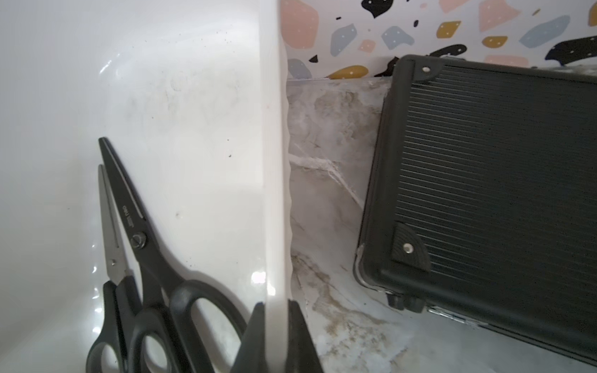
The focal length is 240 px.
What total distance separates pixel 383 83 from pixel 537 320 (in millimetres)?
247

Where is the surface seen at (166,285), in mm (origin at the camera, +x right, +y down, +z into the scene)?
(-66, 46, 116)

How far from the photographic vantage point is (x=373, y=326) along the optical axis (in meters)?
0.209

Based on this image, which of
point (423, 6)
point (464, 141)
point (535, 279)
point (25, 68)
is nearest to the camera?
point (25, 68)

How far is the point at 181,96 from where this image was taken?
12.7 cm

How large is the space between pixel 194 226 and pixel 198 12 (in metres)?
0.107

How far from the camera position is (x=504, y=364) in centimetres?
19.8

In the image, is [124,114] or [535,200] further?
[535,200]

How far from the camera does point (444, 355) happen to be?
0.660 feet

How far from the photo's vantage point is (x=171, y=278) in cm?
11.7

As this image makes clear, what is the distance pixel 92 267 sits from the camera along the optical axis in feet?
0.450

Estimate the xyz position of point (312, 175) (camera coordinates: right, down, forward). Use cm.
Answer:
(1.4, -1.1, 26.3)

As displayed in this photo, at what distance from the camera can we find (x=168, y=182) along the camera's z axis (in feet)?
0.408

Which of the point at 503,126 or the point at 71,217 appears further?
the point at 503,126

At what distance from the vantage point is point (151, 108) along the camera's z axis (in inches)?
5.11

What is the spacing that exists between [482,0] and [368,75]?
0.126 metres

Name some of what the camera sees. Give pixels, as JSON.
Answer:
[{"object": "storage box", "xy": [274, 151]}]
